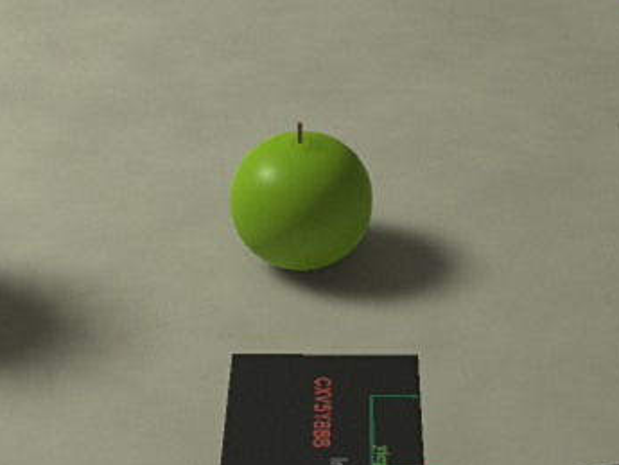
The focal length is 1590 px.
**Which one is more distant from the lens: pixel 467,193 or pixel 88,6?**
pixel 88,6

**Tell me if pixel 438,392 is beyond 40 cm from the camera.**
Yes

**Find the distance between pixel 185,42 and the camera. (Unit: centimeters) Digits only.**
96.6

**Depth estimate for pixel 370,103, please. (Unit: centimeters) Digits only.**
89.4

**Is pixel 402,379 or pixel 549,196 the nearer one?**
pixel 402,379

